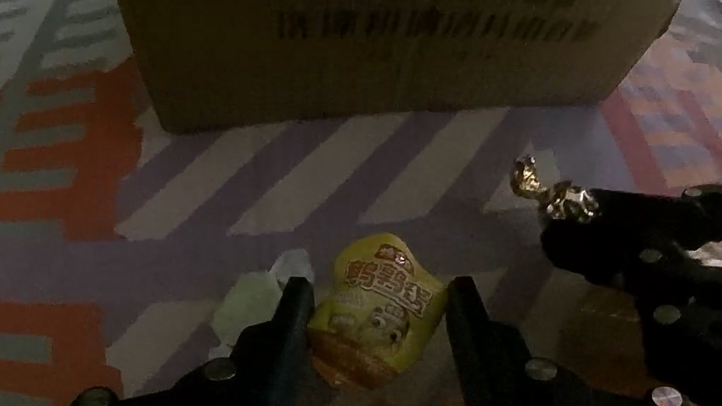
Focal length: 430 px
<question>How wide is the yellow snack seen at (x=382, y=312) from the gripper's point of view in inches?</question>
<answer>1.2</answer>
